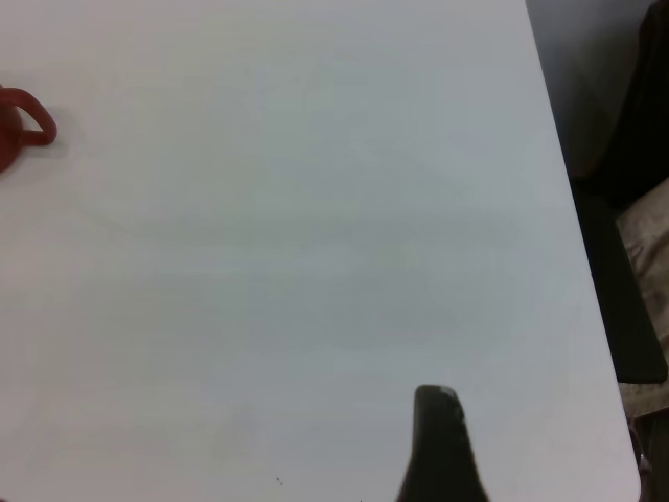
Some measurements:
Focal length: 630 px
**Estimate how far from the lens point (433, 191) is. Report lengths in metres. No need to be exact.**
0.56 metres.

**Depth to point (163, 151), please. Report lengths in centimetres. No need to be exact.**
57 centimetres.

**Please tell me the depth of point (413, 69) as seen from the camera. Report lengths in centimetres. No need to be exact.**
63 centimetres.

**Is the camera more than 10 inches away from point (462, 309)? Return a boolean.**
True

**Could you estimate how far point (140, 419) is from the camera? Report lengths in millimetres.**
458 millimetres.

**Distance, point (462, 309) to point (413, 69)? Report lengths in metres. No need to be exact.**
0.26 metres.

